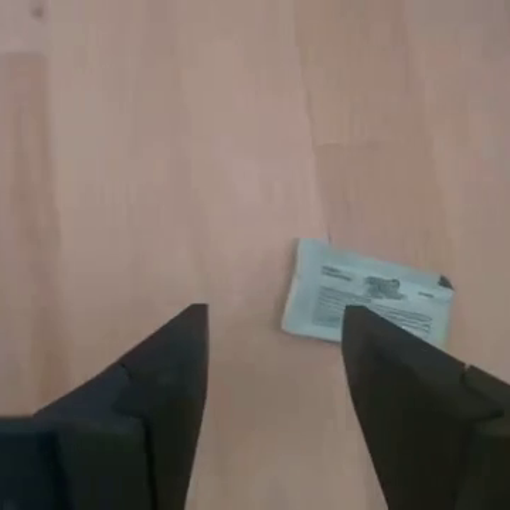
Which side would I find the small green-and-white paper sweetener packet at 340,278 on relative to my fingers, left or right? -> That's right.
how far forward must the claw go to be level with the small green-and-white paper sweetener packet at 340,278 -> About 6 cm, forward only.
